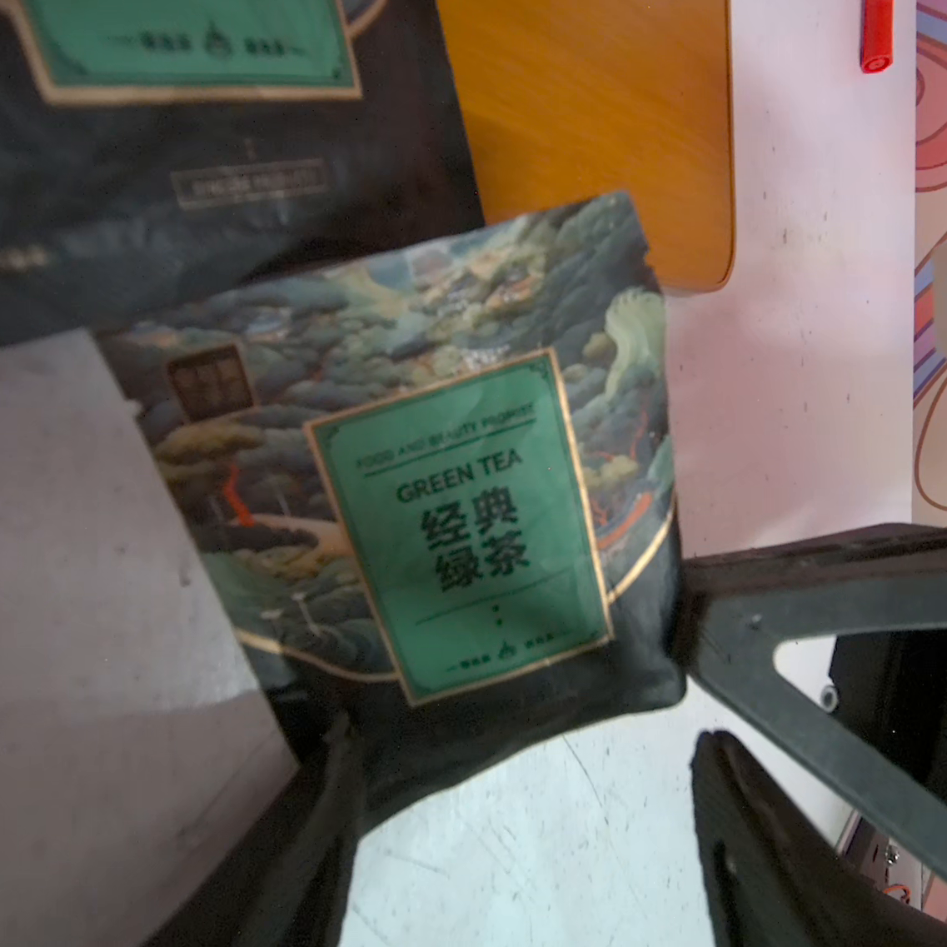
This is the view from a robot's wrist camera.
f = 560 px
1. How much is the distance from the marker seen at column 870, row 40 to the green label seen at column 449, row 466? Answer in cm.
About 40.1 centimeters.
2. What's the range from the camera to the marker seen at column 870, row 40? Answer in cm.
About 33.1 centimeters.
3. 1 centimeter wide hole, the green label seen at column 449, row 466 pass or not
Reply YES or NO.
NO.
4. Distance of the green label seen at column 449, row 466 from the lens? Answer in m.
About 0.084 meters.
